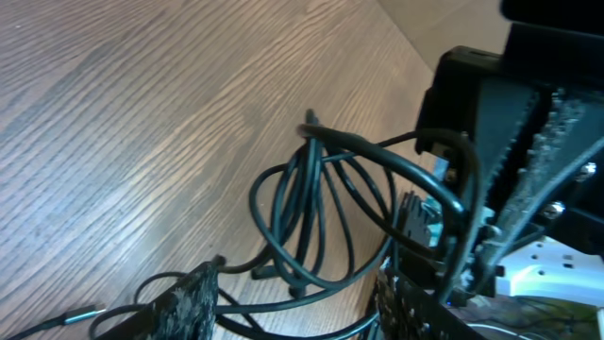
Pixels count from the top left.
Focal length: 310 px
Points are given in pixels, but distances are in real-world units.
- distance the spot at pixel [371, 137] to the spot at pixel [431, 65]: 38.0 cm
- the spot at pixel [147, 127] depth: 34.8 cm
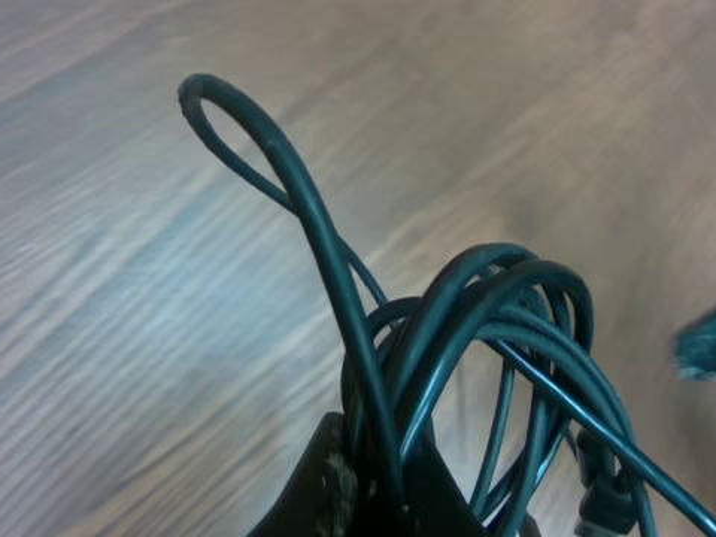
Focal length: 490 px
- distance the spot at pixel [403, 381] to the spot at pixel [145, 251]: 25.8 cm
- the spot at pixel [240, 266] depth: 31.5 cm
